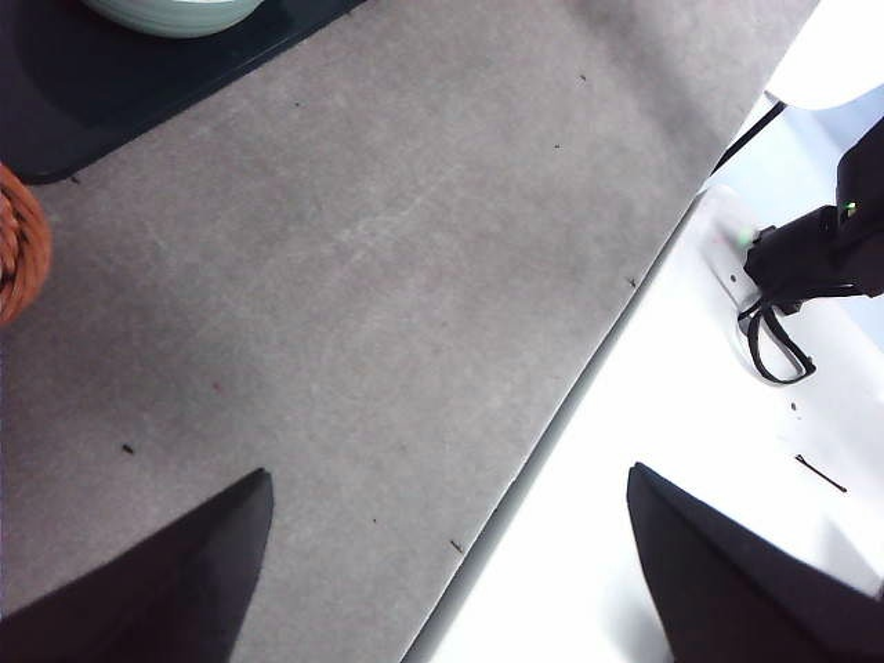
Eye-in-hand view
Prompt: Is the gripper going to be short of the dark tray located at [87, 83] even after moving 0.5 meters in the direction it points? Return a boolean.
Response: False

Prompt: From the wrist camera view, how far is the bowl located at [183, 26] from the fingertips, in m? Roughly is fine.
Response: Approximately 0.28 meters.

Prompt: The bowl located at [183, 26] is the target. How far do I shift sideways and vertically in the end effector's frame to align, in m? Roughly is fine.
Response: Left 0.13 meters, up 0.10 meters.

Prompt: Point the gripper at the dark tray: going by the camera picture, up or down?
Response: Up.

